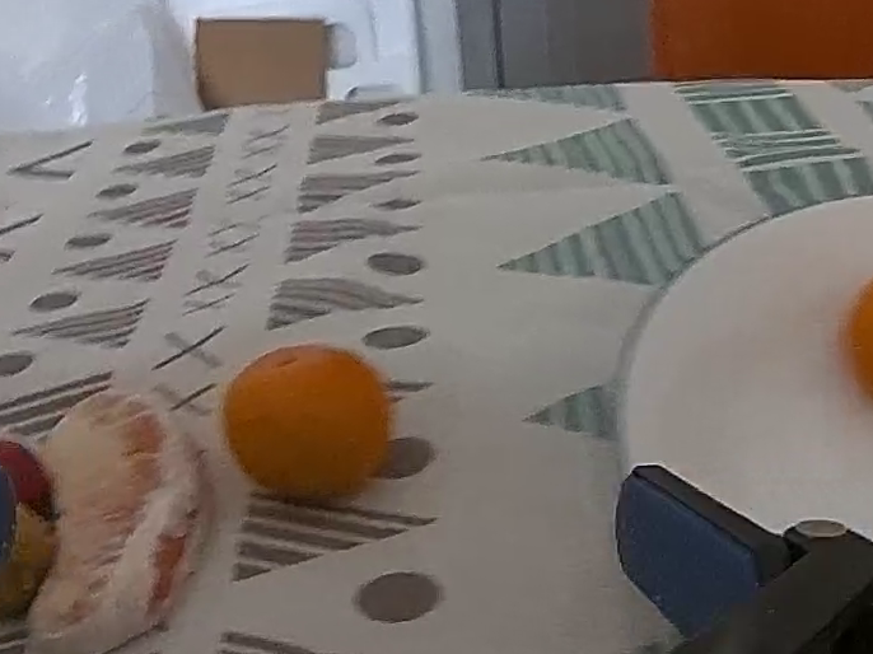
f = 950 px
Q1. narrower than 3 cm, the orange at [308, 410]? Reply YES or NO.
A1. NO

